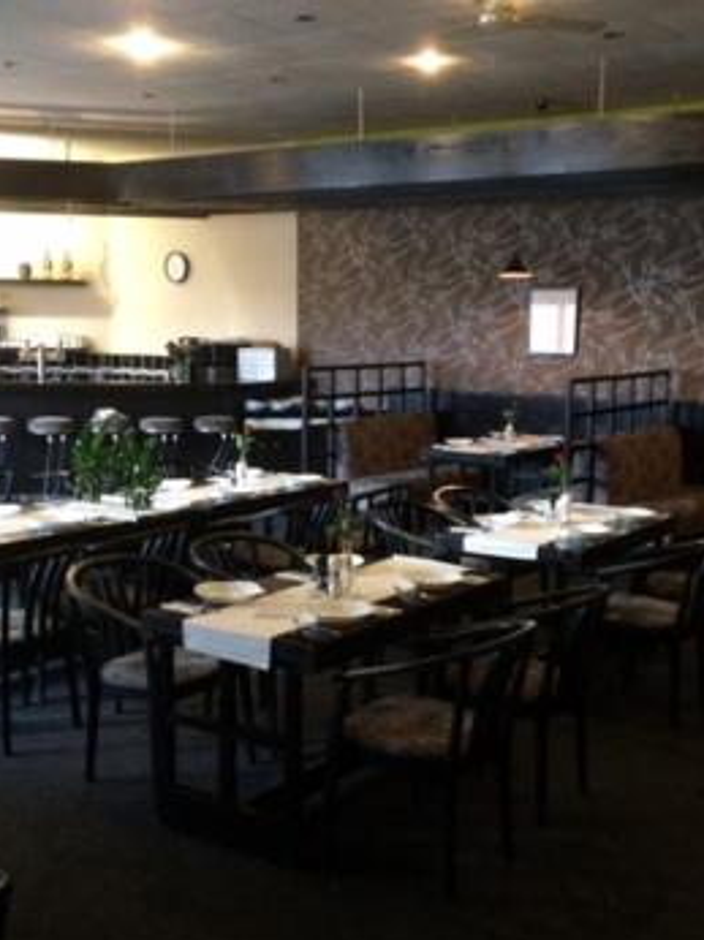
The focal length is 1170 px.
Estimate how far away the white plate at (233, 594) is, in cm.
384.0
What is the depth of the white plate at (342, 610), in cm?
363.9
